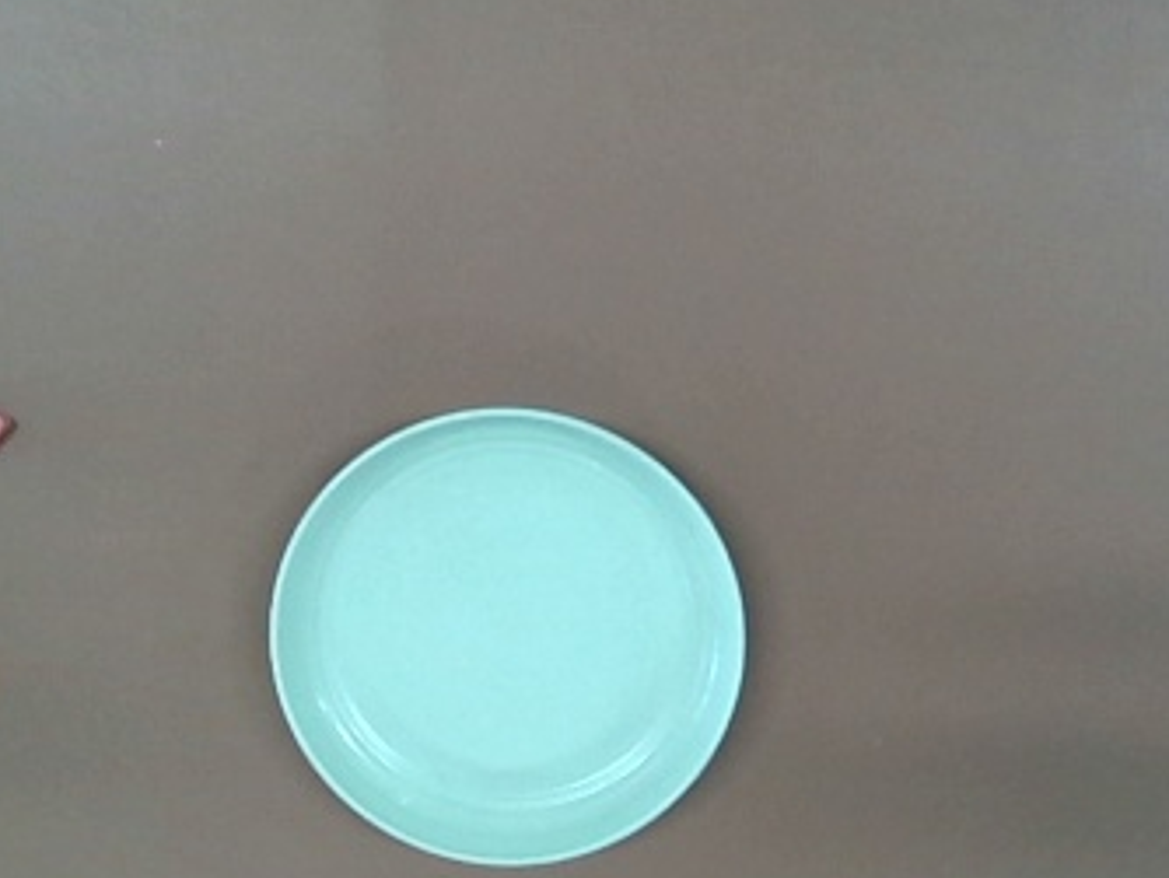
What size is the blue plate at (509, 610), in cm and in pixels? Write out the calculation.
True span ≈ 19.8 cm
Edge pixels: (271, 636), (743, 636)
Span in pixels = 743 - 271 = 472 px
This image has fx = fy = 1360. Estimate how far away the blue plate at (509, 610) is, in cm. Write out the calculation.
Distance = focal length × true span / span in pixels = 1360 × 19.8 / 472 = 57.1 cm
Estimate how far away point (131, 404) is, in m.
0.579
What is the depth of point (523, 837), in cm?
58.9
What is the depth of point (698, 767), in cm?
57.0
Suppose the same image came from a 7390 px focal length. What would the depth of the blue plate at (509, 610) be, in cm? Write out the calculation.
Distance = focal length × true span / span in pixels = 7390 × 19.8 / 472 = 310.0 cm
